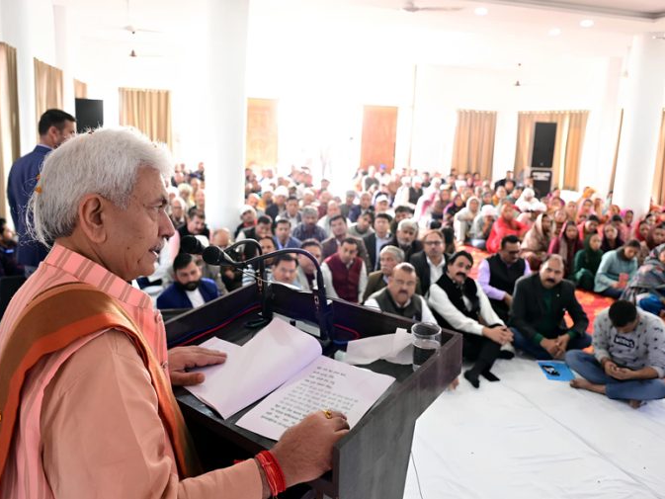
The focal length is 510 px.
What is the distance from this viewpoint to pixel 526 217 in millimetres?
7434

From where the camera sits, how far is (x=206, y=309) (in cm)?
125

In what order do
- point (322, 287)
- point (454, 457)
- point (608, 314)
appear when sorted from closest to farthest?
point (322, 287) < point (454, 457) < point (608, 314)

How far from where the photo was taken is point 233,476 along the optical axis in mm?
768

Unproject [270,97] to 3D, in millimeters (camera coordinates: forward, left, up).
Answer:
(12154, 1488, 3636)

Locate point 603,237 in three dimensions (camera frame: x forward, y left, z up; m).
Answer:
(6.41, -3.40, 0.15)

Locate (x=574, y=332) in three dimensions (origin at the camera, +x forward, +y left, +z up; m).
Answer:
(3.95, -1.87, -0.64)

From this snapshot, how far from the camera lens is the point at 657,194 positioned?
971cm

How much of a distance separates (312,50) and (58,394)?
1126 cm

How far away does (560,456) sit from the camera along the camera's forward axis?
2.68m

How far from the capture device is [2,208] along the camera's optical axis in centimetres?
481

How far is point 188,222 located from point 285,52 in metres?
7.43

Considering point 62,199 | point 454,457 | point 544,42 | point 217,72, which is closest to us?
point 62,199

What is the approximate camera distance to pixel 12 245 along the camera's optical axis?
14.8 feet

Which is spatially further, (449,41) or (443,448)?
(449,41)

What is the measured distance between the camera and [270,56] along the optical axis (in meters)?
11.8

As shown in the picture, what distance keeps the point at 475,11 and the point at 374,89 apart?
6265mm

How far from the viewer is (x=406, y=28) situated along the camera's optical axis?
8.20 metres

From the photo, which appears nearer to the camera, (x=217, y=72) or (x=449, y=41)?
(x=217, y=72)

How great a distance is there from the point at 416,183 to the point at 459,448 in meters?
8.24

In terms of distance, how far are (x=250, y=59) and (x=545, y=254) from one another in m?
8.47

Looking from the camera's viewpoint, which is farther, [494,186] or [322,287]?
[494,186]

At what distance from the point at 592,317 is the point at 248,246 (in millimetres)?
3638
